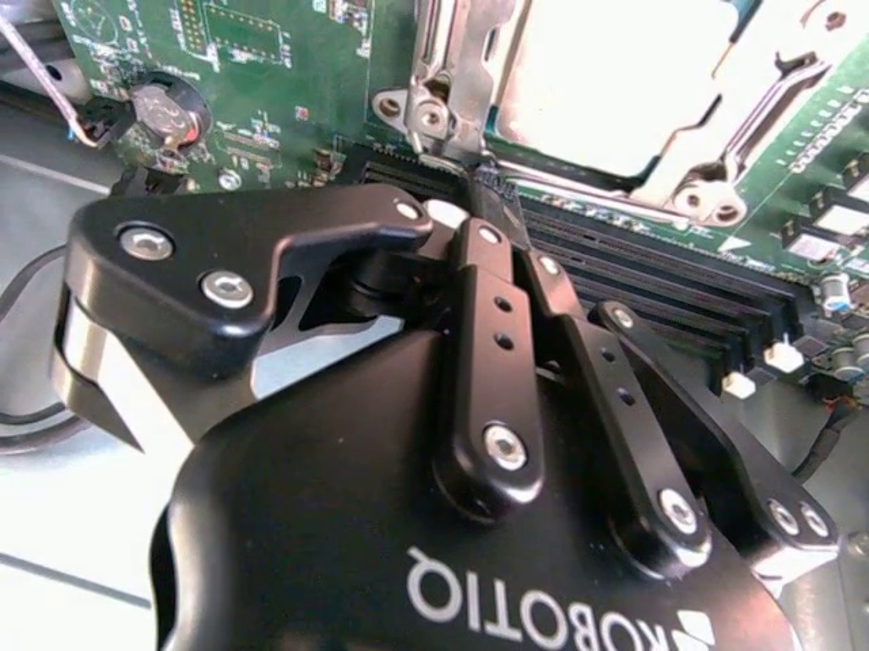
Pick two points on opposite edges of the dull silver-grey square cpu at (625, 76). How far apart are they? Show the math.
Actual size ≈ 4.0 cm
Endpoints: (518, 49), (714, 100)
Size in the image = √((714 − 518)² + (100 − 49)²) = 203 px
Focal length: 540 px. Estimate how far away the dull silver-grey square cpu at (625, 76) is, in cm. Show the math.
Depth = focal length × actual size ÷ size in the image = 540 × 4.0 ÷ 203 = 10.6 cm
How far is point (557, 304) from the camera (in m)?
0.121
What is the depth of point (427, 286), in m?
0.124
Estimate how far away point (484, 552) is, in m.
0.067
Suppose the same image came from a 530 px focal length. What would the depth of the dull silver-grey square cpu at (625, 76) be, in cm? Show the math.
Depth = focal length × actual size ÷ size in the image = 530 × 4.0 ÷ 203 = 10.4 cm
